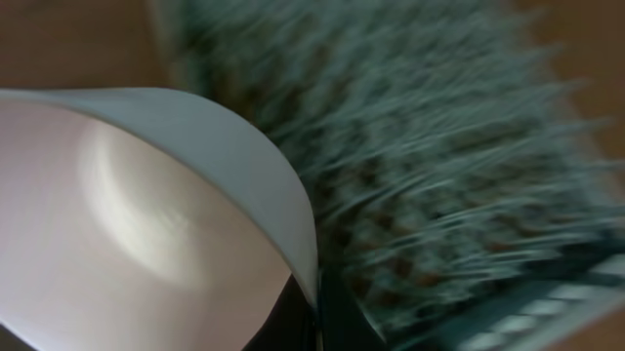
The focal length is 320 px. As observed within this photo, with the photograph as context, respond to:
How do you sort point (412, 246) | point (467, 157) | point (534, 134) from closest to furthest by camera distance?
point (412, 246), point (467, 157), point (534, 134)

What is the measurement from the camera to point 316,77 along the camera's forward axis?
395 mm

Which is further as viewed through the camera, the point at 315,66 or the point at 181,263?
the point at 315,66

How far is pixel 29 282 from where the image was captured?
11.5 cm

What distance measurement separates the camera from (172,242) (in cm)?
14.0

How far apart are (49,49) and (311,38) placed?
0.299 meters

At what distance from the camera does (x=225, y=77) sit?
38.1 cm

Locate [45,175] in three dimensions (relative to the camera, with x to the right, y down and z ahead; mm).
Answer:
(-92, 0, 109)

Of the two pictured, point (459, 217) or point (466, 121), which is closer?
point (459, 217)

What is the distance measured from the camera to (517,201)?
391 millimetres

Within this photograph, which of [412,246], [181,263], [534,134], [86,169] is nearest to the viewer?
[86,169]

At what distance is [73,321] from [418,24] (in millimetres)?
479

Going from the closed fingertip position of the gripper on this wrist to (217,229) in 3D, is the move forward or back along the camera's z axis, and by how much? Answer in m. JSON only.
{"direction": "forward", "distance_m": 0.040}

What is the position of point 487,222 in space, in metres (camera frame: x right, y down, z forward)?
(0.211, 0.058, 0.374)

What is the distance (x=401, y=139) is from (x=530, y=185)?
180 millimetres

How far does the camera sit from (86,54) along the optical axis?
35.7cm

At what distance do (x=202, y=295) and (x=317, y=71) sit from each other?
319mm

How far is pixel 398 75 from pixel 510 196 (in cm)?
20.7

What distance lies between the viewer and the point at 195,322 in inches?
5.34

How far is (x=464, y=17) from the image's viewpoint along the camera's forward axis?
0.460 metres

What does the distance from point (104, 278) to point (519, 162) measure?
45.7cm

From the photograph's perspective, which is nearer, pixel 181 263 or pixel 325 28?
pixel 181 263

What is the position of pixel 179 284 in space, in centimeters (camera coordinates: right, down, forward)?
(-5.9, 5.0, 14.3)

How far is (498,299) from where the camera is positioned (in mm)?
329

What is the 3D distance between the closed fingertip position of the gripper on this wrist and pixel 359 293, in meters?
0.256

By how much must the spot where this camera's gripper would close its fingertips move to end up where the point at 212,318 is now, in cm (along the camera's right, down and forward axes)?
(-4.2, 2.8, 4.2)

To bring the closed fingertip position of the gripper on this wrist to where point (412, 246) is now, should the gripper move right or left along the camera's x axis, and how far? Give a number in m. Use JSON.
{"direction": "right", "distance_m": 0.115}
